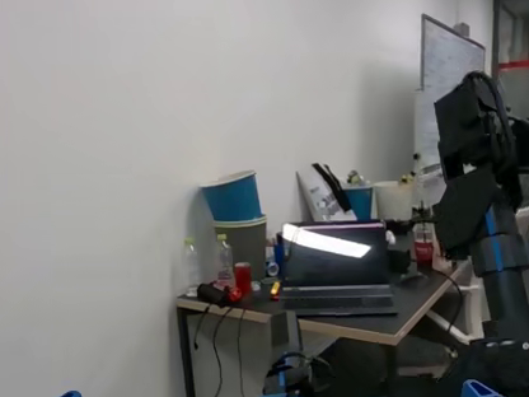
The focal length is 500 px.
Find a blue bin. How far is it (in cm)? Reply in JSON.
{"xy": [235, 197], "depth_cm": 174.6}
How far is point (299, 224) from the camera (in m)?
1.755
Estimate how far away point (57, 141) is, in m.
1.314
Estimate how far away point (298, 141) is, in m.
2.320
